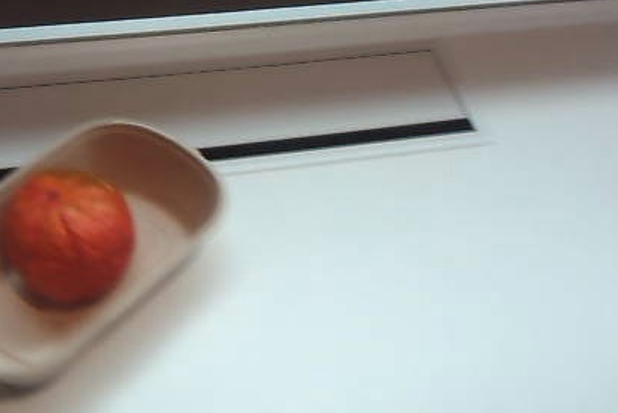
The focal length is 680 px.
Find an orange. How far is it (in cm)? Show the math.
Position in the image: (68, 236)
Opposite edges: (0, 240), (135, 240)
Size in the image = 135 − 0 = 135 px
Actual size ≈ 7.1 cm
Depth = focal length × actual size ÷ size in the image = 680 × 7.1 ÷ 135 = 35.8 cm
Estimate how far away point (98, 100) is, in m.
0.498
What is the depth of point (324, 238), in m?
0.444
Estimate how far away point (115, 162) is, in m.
0.429
